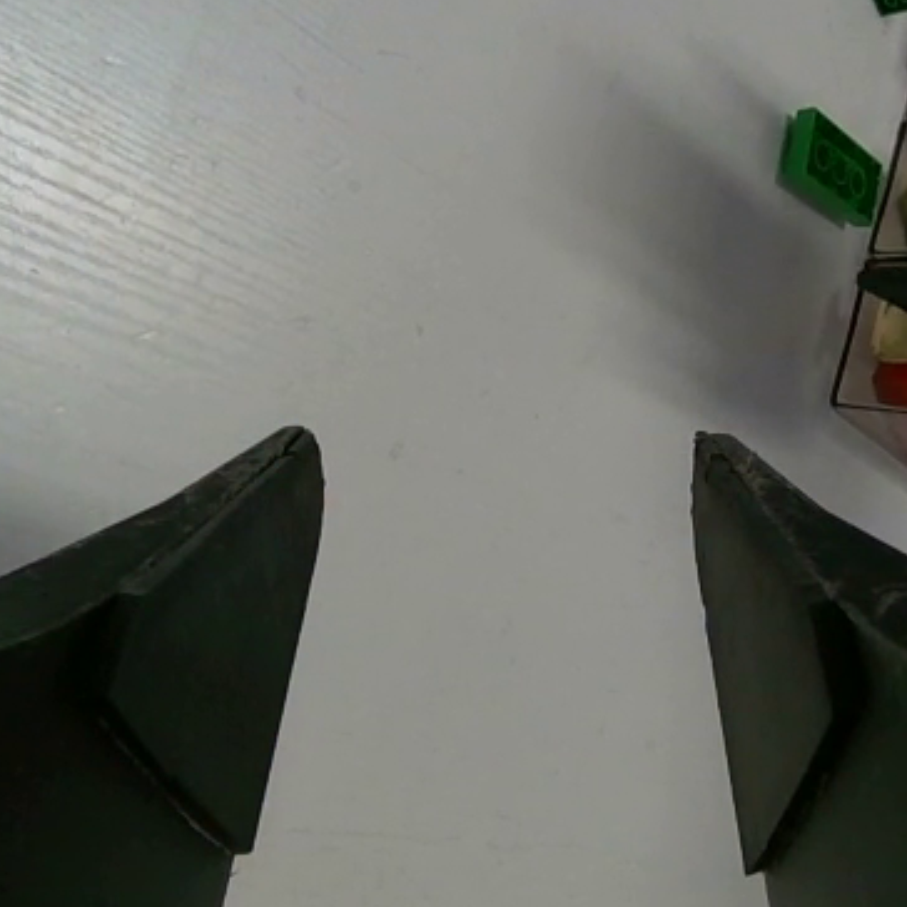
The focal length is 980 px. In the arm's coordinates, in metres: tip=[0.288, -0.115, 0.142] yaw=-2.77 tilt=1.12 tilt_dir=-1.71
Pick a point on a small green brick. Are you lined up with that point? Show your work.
Small green brick: pixel (826, 170)
Spot straight below the gripper: (143, 416)
Gap right in the picture ≈ 0.292 m
Gap up in the picture ≈ 0.099 m
Picture right, in the arm's axes = (cos(yaw), sin(yaw)) = (cos(-2.77), sin(-2.77)) = (-0.932, -0.363)
Picture up, in the arm's axes = (-sin(yaw), cos(yaw)) = (0.363, -0.932)
Move = gap right × picture right + gap up × picture up = 0.292 × (-0.932, -0.363) + 0.099 × (0.363, -0.932) = (-0.236, -0.198) m
Target = tip + move = (0.288, -0.115) + (-0.236, -0.198) = (0.052, -0.313) m
Length of the move = √((-0.236)² + (-0.198)²) = 0.308 m
Lined up (within 0.02 m)? 0.308 ≥ 0.02, so no
